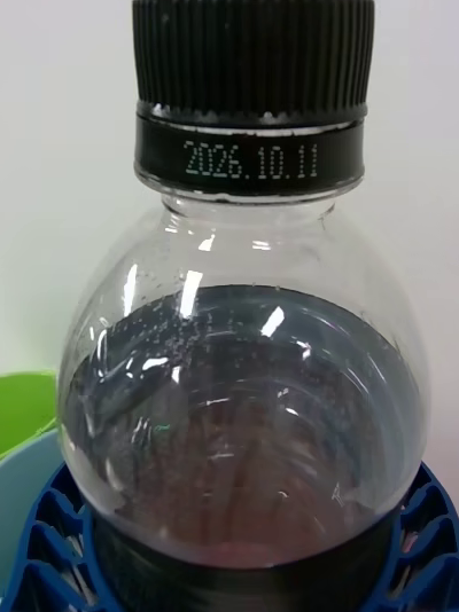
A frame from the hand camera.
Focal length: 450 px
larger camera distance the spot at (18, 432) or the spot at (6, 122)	The spot at (18, 432).
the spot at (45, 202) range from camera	363 millimeters.
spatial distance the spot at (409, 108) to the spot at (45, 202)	278 millimeters.
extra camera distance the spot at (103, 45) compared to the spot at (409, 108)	48 millimeters.
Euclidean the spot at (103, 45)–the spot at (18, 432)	377 millimeters.
